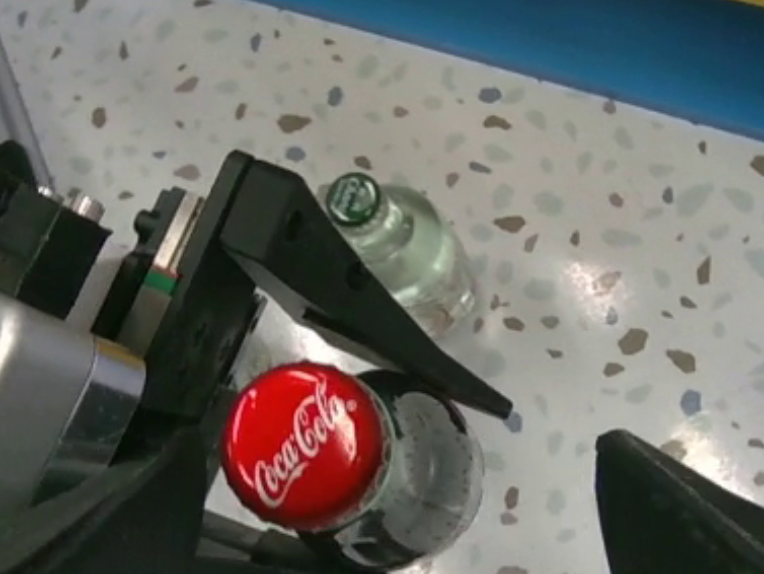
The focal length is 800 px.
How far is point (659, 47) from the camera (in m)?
0.513
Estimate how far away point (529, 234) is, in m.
0.519
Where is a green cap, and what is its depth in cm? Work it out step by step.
Pixel: (355, 195)
Edges: (352, 173), (352, 226)
Size in the image = 226 - 173 = 53 px
Actual size: about 2.5 cm
Distance = focal length * actual size / size in the image = 800 * 2.5 / 53 = 37.7 cm
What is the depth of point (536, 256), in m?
0.515
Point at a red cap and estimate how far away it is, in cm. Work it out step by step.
Pixel: (304, 435)
Edges: (265, 519), (339, 371)
Size in the image = sqrt((339 - 265)^2 + (519 - 371)^2) = 165 px
Actual size: about 2.7 cm
Distance = focal length * actual size / size in the image = 800 * 2.7 / 165 = 13.1 cm
